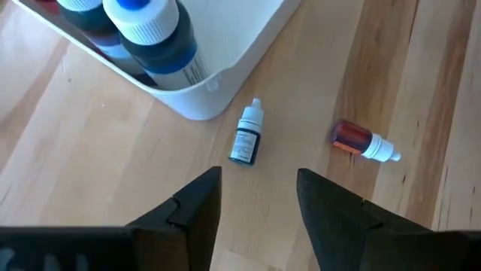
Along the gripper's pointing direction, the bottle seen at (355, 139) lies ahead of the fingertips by 6.1 cm.
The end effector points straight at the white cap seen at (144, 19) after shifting 4.9 cm to the left and 6.7 cm up.
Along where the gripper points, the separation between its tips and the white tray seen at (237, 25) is 12.4 cm.
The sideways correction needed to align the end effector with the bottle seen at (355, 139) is 6.8 cm to the right.
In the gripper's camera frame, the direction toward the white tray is up.
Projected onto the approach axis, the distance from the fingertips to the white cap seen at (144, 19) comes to 0.9 cm.
